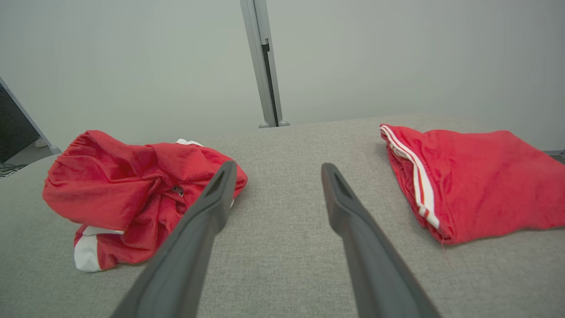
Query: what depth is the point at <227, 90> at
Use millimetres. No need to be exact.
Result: 718
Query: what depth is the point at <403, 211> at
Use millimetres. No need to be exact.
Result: 232
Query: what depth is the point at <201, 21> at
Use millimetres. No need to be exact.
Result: 613
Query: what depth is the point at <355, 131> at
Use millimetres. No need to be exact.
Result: 398
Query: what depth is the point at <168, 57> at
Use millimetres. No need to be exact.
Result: 675
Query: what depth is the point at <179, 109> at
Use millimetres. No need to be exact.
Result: 770
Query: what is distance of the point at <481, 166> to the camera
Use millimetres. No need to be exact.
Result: 240
